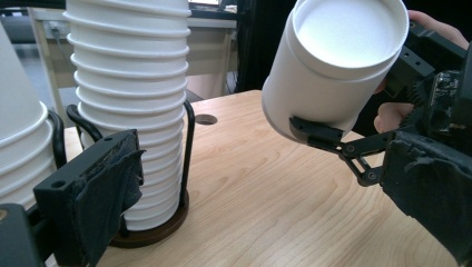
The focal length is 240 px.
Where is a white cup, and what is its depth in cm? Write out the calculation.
Position in the image: (344, 36)
Edge pixels: (280, 46), (378, 82)
Apparent size = √((378 - 280)² + (82 - 46)²) = 104 px
Actual size ≈ 6.0 cm
Distance = focal length · actual size / apparent size = 240 · 6.0 / 104 = 13.8 cm
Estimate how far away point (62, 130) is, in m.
0.169
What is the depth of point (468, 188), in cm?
6.2
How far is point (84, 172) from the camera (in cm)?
6.3
